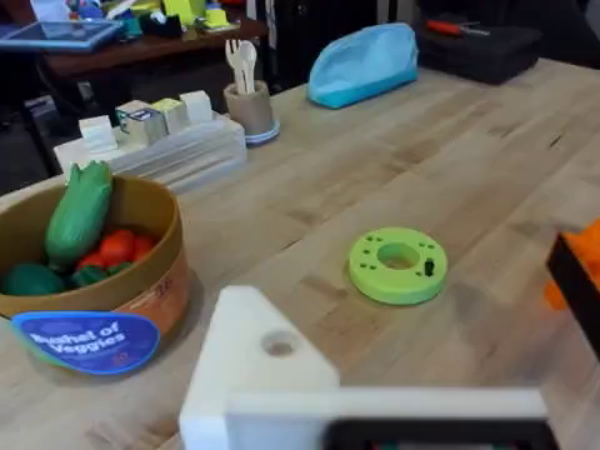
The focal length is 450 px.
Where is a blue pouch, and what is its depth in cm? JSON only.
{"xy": [366, 63], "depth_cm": 73.3}
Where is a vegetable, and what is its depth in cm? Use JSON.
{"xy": [80, 213], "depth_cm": 34.7}
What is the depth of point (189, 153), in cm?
53.7
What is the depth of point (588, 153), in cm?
60.0
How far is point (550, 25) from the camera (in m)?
1.654
